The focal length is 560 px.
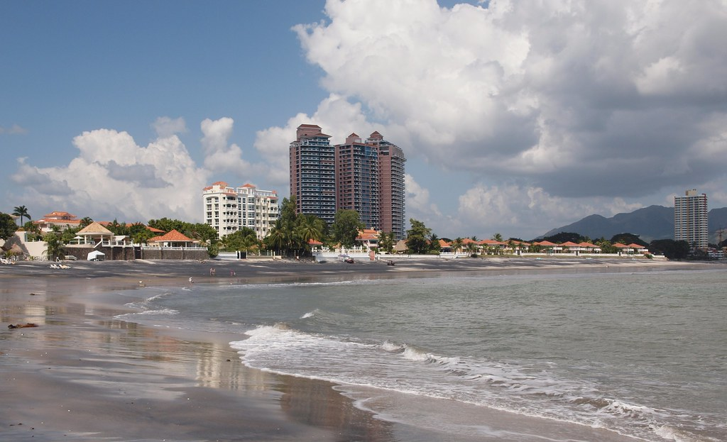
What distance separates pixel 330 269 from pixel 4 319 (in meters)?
62.4

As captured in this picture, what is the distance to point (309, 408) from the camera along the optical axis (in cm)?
791

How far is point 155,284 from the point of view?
44.1 m

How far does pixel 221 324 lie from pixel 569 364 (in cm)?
1230

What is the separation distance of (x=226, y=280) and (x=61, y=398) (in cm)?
4544

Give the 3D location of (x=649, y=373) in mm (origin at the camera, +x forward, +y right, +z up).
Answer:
(11984, 6153, -3279)

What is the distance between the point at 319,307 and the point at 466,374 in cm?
1665

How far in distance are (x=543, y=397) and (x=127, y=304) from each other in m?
22.3

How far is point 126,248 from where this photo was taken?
73125 mm

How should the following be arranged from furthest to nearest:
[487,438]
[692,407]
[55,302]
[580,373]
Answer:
[55,302] > [580,373] > [692,407] > [487,438]

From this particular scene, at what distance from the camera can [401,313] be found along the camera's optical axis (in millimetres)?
24938

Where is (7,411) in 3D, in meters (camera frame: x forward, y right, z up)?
(6.16, -3.93, -2.11)

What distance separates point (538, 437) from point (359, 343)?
9.63 meters

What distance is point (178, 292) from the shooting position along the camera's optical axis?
3625cm

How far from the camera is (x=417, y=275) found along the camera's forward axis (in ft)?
216

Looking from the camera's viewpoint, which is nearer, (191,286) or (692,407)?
(692,407)

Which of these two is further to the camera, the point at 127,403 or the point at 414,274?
the point at 414,274

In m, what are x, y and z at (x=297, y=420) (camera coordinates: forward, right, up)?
(7.12, -0.85, -2.55)

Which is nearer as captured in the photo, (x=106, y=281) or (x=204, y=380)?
(x=204, y=380)

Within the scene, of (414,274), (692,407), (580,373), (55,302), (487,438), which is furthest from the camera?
(414,274)

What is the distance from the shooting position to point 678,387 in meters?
10.7

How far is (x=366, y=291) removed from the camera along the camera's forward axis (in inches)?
1516

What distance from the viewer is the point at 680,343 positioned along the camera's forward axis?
16.4 meters
